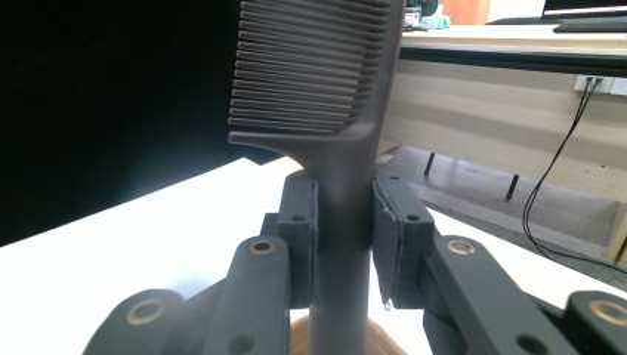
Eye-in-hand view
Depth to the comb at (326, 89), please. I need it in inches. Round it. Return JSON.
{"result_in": 4}
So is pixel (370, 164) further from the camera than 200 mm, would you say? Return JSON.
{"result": false}
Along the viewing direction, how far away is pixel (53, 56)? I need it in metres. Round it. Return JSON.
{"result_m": 0.55}
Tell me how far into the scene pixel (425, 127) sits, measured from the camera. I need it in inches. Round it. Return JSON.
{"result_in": 58}
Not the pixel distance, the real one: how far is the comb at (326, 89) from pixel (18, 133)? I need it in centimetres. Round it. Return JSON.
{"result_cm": 70}
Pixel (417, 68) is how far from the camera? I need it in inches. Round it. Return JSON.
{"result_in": 54}
